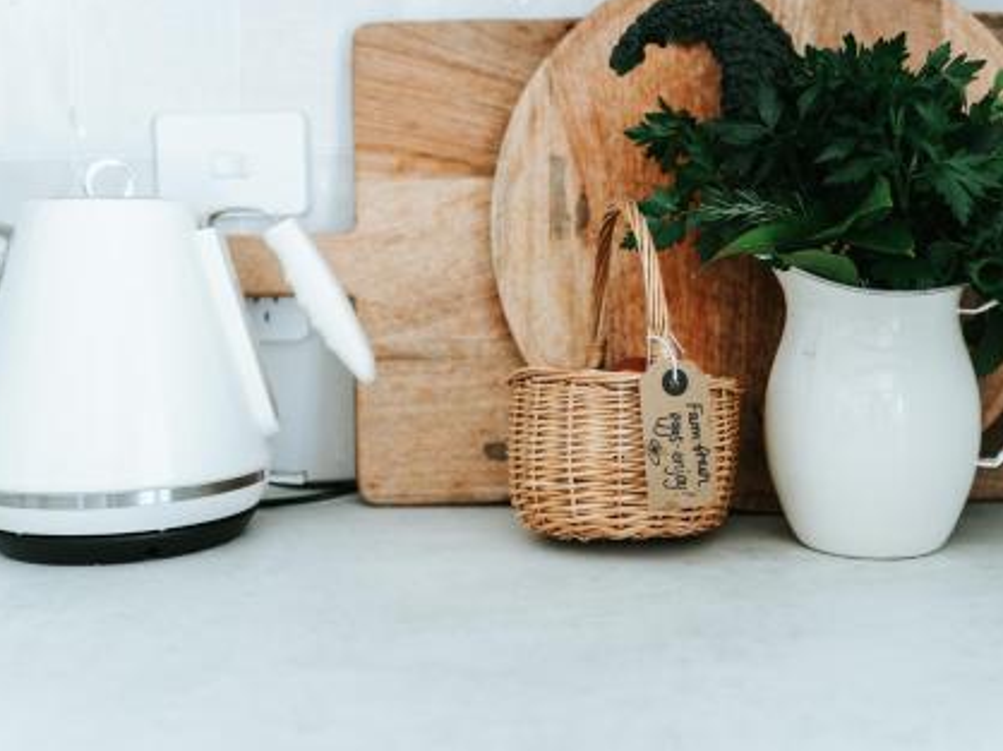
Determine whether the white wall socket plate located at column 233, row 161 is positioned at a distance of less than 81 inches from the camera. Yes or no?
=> yes
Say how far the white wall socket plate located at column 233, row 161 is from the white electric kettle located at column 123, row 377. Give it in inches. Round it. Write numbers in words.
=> eleven inches
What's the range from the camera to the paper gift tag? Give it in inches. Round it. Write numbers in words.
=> forty-six inches
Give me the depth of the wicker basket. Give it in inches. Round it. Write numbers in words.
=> forty-seven inches
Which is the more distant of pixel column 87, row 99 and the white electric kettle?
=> pixel column 87, row 99
